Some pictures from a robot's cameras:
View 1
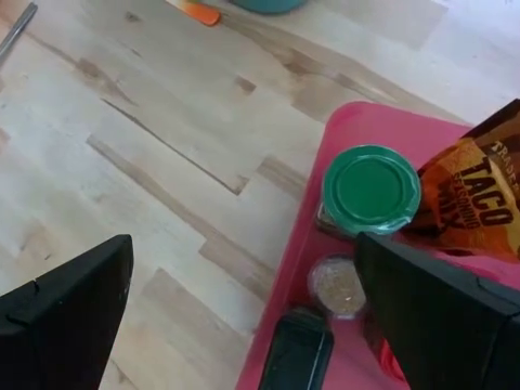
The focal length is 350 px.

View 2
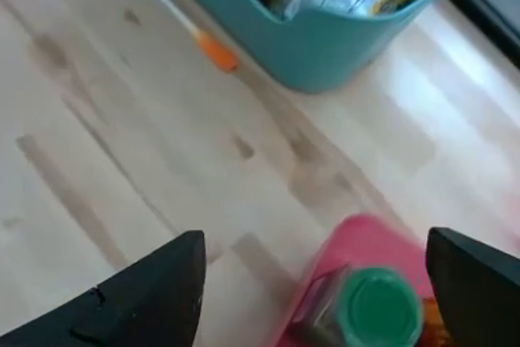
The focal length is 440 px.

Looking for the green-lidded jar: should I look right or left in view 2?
Right
